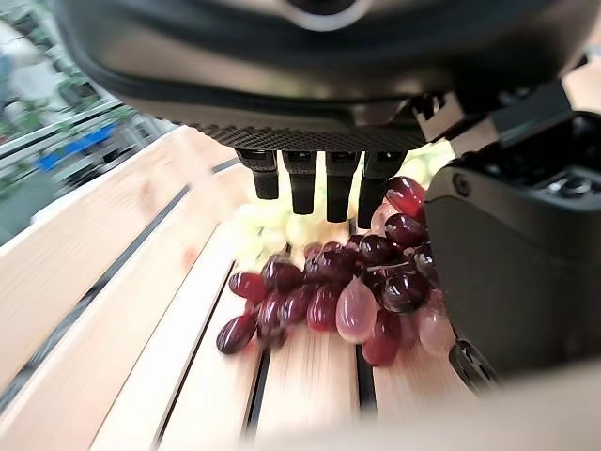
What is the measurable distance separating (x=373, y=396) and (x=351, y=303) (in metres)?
0.046

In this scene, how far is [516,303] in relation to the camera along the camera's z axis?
59mm

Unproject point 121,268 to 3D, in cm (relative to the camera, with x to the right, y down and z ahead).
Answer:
(-18.2, 3.0, 26.4)

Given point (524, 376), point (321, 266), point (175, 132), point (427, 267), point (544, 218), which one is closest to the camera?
point (544, 218)

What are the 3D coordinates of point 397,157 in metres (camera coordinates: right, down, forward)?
(0.030, -0.029, 0.105)

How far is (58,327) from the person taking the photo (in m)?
0.206

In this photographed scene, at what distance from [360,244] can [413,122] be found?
105mm

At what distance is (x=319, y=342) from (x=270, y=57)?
6.58 inches

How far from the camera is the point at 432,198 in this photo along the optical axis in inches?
2.79

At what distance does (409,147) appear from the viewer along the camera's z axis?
0.077m

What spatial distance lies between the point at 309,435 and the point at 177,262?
0.243 m

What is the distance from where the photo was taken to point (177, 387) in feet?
0.670

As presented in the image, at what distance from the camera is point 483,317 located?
0.234 ft

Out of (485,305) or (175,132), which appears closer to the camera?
(485,305)

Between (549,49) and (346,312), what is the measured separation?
129 mm

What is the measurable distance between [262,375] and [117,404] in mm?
125

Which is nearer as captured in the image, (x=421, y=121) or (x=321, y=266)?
(x=421, y=121)

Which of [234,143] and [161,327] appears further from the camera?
[161,327]

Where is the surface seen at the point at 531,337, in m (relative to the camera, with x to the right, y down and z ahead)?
(0.045, 0.022, 0.060)

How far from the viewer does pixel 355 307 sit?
0.493 ft

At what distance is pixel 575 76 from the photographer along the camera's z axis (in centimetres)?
21.1

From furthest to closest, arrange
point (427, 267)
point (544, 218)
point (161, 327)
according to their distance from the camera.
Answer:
1. point (161, 327)
2. point (427, 267)
3. point (544, 218)

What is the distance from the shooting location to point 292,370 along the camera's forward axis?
0.178m
